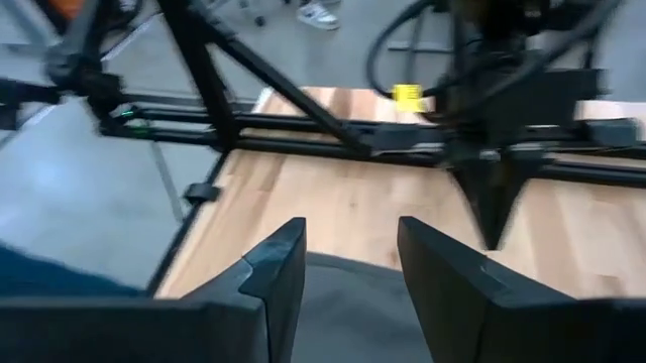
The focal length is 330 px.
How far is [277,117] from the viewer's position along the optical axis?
56.7 cm

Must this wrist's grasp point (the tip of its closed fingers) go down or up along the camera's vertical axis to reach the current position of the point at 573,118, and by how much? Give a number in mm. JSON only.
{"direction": "up", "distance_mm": 59}

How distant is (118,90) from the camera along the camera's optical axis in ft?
1.846

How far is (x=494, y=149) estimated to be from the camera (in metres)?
0.237

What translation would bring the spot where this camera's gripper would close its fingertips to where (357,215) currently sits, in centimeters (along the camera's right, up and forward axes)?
(3.8, -2.9, 34.3)

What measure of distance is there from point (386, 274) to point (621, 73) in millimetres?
2222

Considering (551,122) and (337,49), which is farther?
(337,49)

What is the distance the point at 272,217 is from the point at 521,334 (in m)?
0.425

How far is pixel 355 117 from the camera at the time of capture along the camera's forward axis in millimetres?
583

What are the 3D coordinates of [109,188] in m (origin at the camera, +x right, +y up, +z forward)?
(-0.934, -0.033, 1.421)

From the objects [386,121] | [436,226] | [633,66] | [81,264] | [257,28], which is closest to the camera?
[436,226]

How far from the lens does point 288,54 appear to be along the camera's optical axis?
217.4 cm

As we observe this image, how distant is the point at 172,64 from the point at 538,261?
90.32 inches

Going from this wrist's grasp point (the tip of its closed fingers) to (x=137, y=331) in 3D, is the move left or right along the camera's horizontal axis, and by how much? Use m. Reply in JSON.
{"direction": "left", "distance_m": 0.030}

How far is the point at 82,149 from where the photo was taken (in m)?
1.607

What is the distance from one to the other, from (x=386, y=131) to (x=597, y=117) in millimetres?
499

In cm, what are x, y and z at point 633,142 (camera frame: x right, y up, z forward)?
(22.4, 2.7, 23.3)

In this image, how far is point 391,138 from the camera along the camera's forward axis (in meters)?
0.247

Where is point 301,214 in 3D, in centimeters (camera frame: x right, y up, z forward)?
(-3.0, -4.7, 46.2)

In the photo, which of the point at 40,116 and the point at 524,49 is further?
the point at 40,116

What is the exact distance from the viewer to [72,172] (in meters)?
1.507

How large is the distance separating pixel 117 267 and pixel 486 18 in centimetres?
134.0

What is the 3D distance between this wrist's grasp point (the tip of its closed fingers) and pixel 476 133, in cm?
17.5

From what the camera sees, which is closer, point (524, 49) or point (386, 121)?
point (524, 49)

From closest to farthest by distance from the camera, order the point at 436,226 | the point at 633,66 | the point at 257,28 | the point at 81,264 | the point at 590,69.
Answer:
the point at 590,69 → the point at 436,226 → the point at 81,264 → the point at 633,66 → the point at 257,28

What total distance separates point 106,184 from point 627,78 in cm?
269.7

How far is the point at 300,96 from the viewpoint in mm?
447
